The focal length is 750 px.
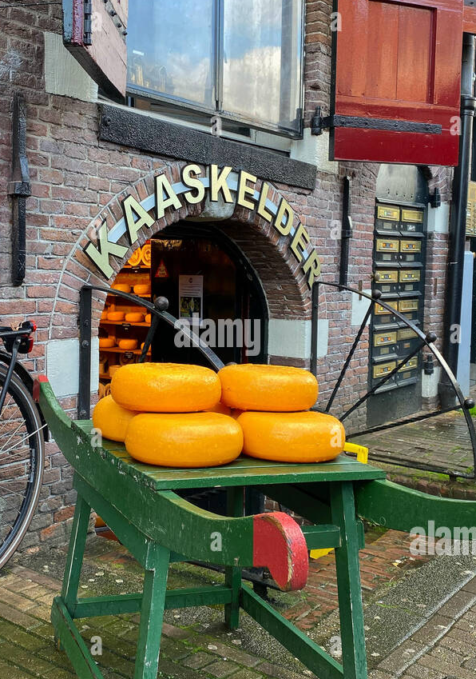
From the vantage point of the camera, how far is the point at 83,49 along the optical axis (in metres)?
3.49

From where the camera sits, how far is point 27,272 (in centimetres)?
423

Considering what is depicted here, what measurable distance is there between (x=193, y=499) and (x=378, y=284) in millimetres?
3397

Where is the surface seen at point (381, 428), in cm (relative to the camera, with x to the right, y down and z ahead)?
(122, 76, 642)

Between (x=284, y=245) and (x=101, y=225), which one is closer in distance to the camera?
(x=101, y=225)

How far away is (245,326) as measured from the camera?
7.09 m

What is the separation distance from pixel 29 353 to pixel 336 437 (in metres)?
2.41

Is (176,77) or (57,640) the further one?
(176,77)

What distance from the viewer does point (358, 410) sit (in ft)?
25.9

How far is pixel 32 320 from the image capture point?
4213 millimetres

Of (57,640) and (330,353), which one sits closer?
(57,640)

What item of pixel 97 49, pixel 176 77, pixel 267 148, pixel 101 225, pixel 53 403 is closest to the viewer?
pixel 53 403

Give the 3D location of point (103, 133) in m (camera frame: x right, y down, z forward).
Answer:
(-0.82, -1.25, 4.64)

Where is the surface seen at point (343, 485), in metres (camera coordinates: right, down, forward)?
(0.33, 0.46, 2.37)

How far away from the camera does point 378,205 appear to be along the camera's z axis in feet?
26.7

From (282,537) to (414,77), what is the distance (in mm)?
6282

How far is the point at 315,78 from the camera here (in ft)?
22.4

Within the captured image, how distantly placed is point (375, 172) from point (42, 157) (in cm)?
437

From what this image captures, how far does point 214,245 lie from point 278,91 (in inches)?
56.9

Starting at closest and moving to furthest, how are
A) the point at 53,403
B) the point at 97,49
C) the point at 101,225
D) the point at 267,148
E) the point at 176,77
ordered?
1. the point at 53,403
2. the point at 97,49
3. the point at 101,225
4. the point at 176,77
5. the point at 267,148

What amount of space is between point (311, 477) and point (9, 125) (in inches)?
112

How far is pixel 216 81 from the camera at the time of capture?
6.00 meters

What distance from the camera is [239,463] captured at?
2359mm
